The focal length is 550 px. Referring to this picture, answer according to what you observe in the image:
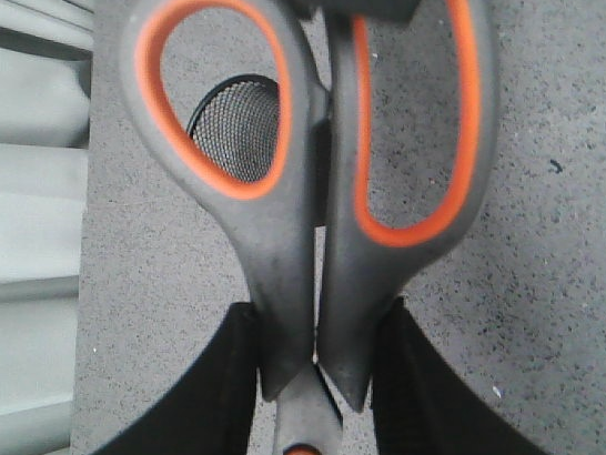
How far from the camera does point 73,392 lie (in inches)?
20.35

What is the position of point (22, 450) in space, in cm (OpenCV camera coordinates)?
(-24.4, 19.3, 50.4)

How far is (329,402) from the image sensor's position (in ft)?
0.411

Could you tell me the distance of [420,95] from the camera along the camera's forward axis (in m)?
0.370

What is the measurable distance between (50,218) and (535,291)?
423 mm

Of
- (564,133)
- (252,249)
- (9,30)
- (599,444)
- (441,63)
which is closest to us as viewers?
(252,249)

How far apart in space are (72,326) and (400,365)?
1.656 ft

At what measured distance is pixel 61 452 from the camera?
516 millimetres

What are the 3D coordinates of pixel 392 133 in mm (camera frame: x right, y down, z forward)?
(63, -66, 377)

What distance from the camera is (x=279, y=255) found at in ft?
0.372

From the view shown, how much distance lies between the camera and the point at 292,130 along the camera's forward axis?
10.5cm

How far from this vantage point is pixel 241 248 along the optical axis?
0.114 m

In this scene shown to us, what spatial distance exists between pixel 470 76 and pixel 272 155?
258mm

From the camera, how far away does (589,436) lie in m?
0.298

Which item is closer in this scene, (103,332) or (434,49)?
(434,49)

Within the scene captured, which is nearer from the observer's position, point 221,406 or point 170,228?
point 221,406

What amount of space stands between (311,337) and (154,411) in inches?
1.90

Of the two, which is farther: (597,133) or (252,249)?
(597,133)

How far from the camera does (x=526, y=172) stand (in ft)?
1.074

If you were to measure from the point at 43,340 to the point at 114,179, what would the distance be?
0.156m

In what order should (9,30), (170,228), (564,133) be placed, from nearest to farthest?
(564,133), (170,228), (9,30)

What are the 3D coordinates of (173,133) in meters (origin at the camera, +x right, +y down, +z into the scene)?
(-0.026, -0.019, 0.110)
